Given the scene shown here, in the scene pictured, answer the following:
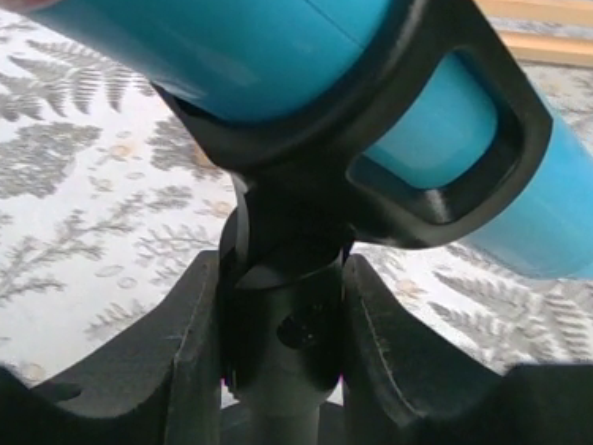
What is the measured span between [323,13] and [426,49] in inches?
0.51

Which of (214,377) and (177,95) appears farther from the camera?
(214,377)

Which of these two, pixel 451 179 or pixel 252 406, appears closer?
pixel 451 179

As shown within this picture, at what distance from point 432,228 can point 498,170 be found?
13 mm

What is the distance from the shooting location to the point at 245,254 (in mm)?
108

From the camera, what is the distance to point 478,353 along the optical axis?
293 millimetres

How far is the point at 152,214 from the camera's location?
34.1 centimetres

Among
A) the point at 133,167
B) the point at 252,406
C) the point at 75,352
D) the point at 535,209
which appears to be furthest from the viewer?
the point at 133,167

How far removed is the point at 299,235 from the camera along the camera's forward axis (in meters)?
0.106

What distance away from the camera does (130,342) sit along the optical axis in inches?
3.69

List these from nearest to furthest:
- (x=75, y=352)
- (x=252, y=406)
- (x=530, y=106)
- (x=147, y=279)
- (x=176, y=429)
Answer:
1. (x=176, y=429)
2. (x=530, y=106)
3. (x=252, y=406)
4. (x=75, y=352)
5. (x=147, y=279)

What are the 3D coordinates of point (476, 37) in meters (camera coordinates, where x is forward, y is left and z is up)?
(0.077, -0.021, 0.021)

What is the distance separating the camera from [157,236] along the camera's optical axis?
33.1 cm

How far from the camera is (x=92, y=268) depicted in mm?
316

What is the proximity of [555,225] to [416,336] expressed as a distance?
4.1cm

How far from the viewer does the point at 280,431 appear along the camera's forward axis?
0.452ft

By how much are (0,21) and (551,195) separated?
440 mm

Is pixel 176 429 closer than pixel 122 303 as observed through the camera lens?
Yes

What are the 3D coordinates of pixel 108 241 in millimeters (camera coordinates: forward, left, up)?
(328, 90, -9)

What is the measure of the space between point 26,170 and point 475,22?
327 mm

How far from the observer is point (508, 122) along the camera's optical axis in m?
0.093

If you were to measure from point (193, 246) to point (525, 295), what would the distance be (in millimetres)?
156

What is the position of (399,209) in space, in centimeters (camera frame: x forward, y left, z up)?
(9.0, -1.4, 0.2)
